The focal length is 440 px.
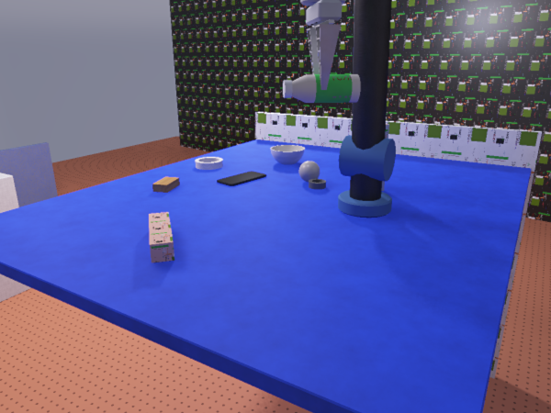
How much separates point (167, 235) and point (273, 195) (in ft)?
1.452

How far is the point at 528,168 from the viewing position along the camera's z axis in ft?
5.005

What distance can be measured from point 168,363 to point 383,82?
1.517 m

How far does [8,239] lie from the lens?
95.3 centimetres

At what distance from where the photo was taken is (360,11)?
0.928 m

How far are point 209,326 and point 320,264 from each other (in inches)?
10.59

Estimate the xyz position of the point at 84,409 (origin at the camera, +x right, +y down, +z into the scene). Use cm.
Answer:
(-72.6, 77.5, 166.1)

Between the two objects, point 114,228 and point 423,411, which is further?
point 114,228

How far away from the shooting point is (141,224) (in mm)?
1033

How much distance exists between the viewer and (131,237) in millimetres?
959

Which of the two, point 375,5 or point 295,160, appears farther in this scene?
point 295,160

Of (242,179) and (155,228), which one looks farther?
(242,179)

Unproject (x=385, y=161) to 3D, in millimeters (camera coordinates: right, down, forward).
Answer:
(257, -107, 1023)

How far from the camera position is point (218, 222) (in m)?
1.042

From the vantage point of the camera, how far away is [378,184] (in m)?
1.076

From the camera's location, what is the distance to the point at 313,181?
132.8cm

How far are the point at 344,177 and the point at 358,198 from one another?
0.346m
